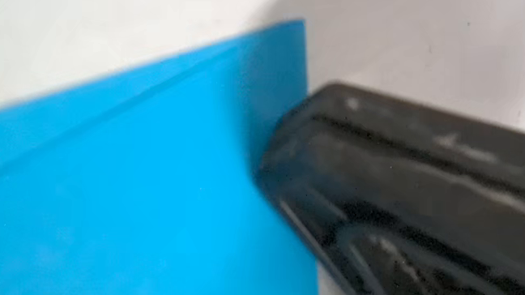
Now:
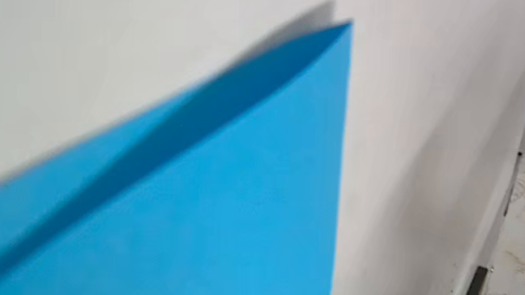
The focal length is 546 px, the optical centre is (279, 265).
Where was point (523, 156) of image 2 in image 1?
out of view
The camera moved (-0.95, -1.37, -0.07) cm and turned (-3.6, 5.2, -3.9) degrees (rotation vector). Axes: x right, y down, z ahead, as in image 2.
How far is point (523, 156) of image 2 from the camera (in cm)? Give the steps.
Match in image 1: out of view, so can't triangulate
Depth ≈ 73.7 cm
